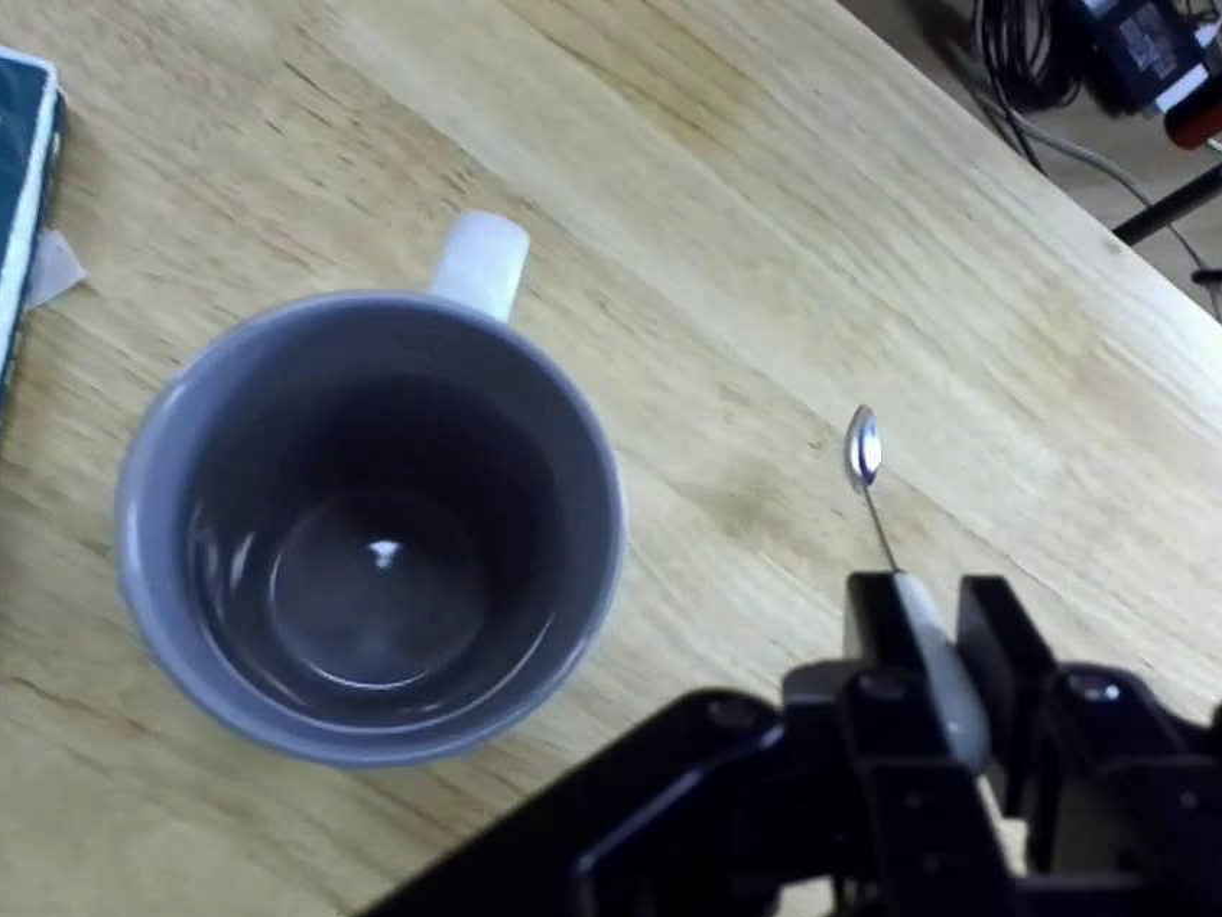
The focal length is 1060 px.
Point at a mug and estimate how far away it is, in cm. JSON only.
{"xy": [369, 493], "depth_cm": 30.1}
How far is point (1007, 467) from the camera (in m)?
0.383
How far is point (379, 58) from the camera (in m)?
0.330
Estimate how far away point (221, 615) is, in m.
0.210
